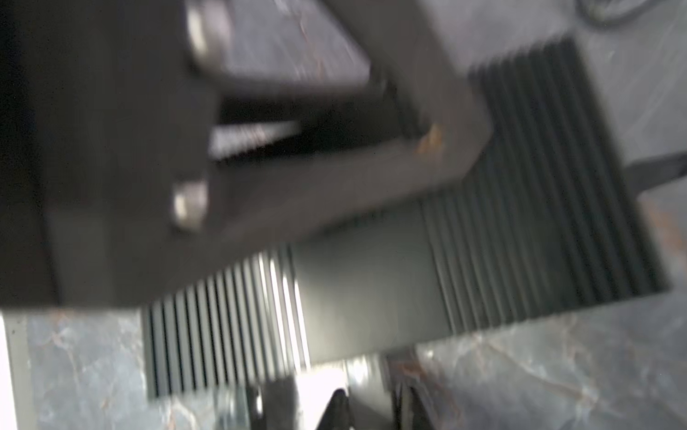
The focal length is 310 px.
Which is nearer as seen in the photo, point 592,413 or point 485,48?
point 592,413

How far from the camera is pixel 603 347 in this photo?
8.6cm

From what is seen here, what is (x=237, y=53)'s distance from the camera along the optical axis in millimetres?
145

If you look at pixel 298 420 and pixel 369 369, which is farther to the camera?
pixel 298 420

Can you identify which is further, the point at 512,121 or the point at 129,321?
the point at 129,321

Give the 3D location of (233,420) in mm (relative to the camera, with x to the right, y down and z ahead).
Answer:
(-33, 59, 97)

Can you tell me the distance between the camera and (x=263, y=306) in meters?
0.09

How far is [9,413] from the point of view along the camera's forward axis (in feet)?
0.48

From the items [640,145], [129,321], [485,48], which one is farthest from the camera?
[129,321]

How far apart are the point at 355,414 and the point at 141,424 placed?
0.10m

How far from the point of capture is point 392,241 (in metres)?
0.08

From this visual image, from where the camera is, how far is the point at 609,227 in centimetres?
6.8

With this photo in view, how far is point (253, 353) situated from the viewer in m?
0.09

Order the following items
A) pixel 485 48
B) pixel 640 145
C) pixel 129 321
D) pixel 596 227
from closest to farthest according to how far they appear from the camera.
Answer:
pixel 596 227, pixel 640 145, pixel 485 48, pixel 129 321

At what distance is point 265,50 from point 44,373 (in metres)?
0.16

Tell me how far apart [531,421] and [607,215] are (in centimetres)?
6.3

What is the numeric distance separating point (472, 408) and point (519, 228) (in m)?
0.06

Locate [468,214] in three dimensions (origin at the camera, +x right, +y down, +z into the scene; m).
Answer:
(0.032, 0.000, 0.077)

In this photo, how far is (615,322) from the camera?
8.6cm

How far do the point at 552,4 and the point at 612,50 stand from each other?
2.6cm

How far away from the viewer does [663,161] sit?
0.09 m

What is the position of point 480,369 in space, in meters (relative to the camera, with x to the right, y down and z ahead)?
(0.045, 0.047, 0.095)

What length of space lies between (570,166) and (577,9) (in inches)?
2.84
